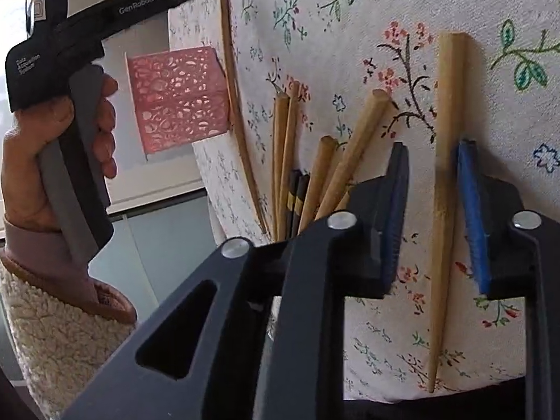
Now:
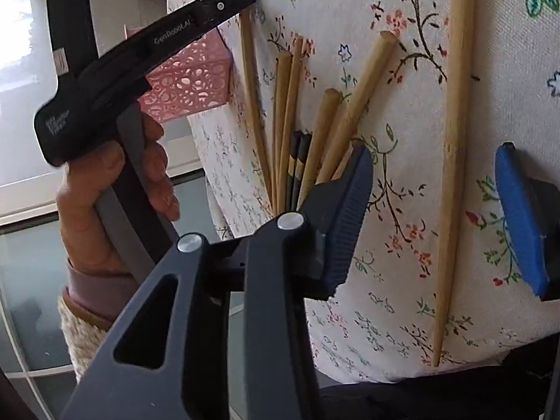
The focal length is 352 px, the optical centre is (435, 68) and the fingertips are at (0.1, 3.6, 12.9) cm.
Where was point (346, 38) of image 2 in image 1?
[340, 89]
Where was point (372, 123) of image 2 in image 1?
[367, 172]
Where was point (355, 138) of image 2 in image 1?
[351, 184]
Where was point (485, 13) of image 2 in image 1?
[474, 82]
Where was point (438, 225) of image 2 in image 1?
[430, 271]
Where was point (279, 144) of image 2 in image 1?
[278, 179]
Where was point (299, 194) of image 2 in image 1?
[299, 227]
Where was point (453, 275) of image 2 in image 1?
[445, 315]
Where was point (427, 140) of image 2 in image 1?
[418, 194]
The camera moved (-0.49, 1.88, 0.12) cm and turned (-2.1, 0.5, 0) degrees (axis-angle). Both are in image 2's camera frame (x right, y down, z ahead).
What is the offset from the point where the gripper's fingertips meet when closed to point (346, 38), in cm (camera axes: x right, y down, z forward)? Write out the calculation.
Match in image 1: (340, 89)
Lens distortion: small
Without the rotation = (340, 89) rotated by (2.1, -0.5, 0) degrees = (337, 76)
Shift in y = 76 - 38 = 38 px
Pixels from centre = 76 - 68 = 8 px
Depth = (focal length * move down - pixels from centre * move ahead) / shift = (352 * 1.88 - 8 * 0.12) / 38 = (661.76 - 0.96) / 38 = 660.8 / 38 = 17.4 cm
Right of the camera = (x - centre x) * depth / focal length = (346 - 435) * 17.4 / 352 = -4.4 cm
Down from the camera = (y - centre y) * depth / focal length = (38 - 68) * 17.4 / 352 = -1.5 cm
Offset = (right, down, depth) - fingertips = (-4.4, -1.5, 17.4) - (0.1, 3.6, 12.9) = (-4.5, -5.1, 4.5) cm
Between the fingers? no
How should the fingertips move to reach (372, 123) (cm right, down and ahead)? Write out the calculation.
Match in image 1: (367, 172)
Lens distortion: too large to triangulate
Depth by eye ≈ 16.5 cm
Right of the camera = (x - centre x) * depth / focal length = (372 - 435) * 16.5 / 352 = -3.0 cm
Down from the camera = (y - centre y) * depth / focal length = (123 - 68) * 16.5 / 352 = 2.6 cm
Offset = (right, down, depth) - fingertips = (-3.0, 2.6, 16.5) - (0.1, 3.6, 12.9) = (-3.1, -1.0, 3.6) cm
Between the fingers? no
